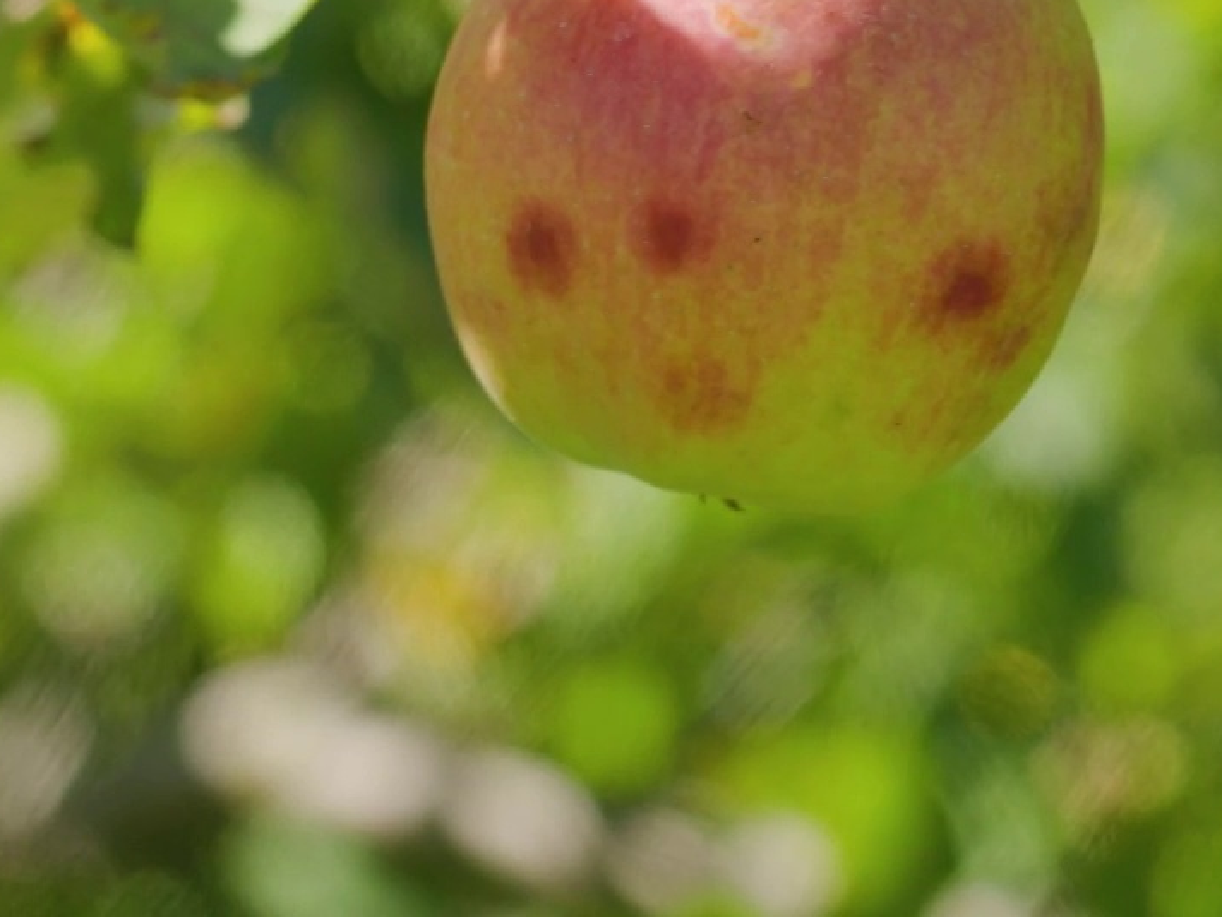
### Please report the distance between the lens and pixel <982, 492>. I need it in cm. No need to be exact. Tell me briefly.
Pixel <982, 492> appears at a camera distance of 66 centimetres.

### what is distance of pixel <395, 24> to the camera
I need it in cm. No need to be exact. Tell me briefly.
Pixel <395, 24> lies at roughly 62 centimetres from the camera.

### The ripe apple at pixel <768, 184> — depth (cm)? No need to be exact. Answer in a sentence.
Seen from the camera, the ripe apple at pixel <768, 184> lies at a depth of 39 centimetres.

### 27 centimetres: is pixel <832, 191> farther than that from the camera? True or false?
True.

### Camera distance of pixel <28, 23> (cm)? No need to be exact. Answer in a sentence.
The estimated depth of pixel <28, 23> from the camera is 47 centimetres.

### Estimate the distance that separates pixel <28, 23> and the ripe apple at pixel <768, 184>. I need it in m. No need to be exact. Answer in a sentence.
Measured in 3D, the distance from pixel <28, 23> to the ripe apple at pixel <768, 184> is 0.12 metres.

